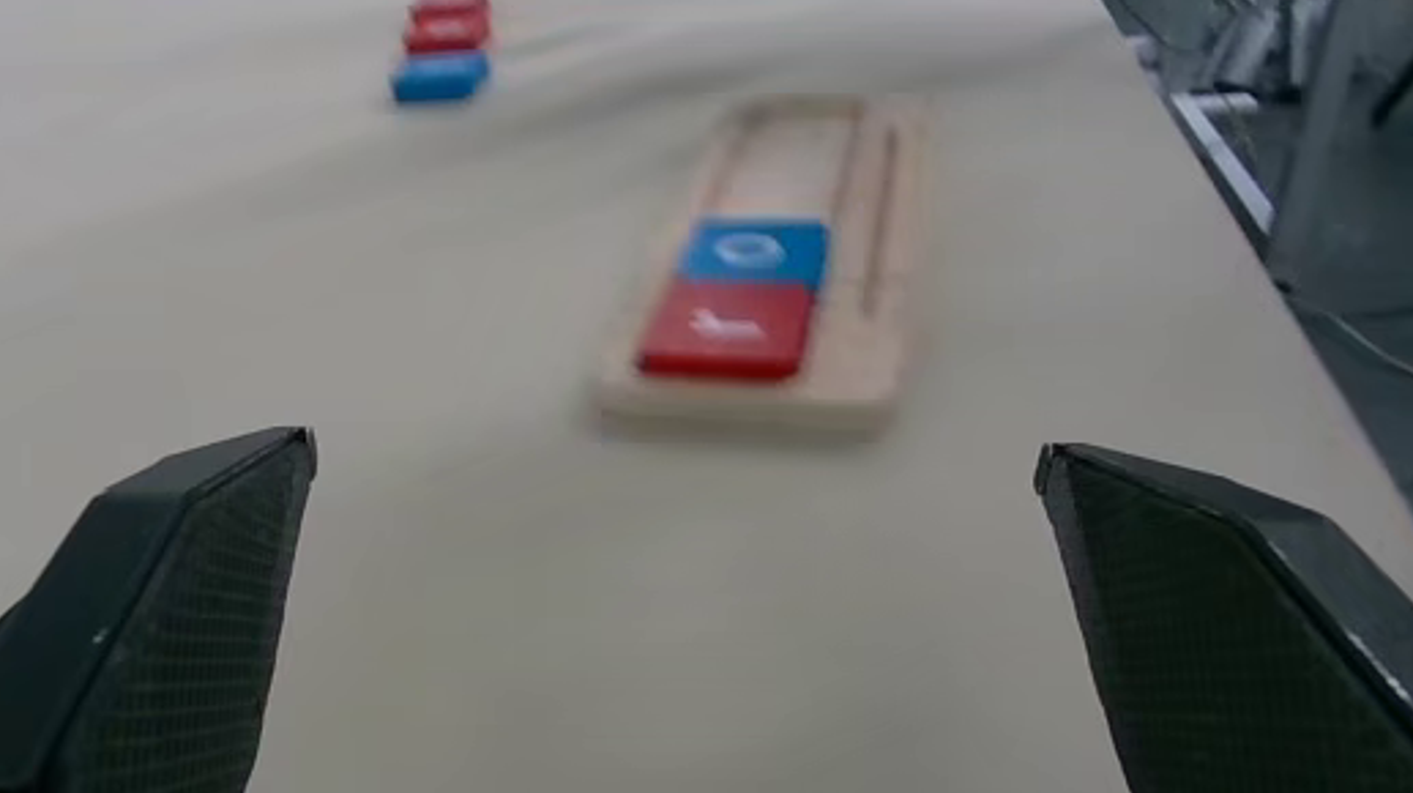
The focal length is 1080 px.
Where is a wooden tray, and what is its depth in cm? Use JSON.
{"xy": [834, 159], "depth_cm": 29.1}
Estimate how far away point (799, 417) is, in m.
0.20
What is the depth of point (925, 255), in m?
0.25
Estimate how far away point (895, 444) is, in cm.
19.0
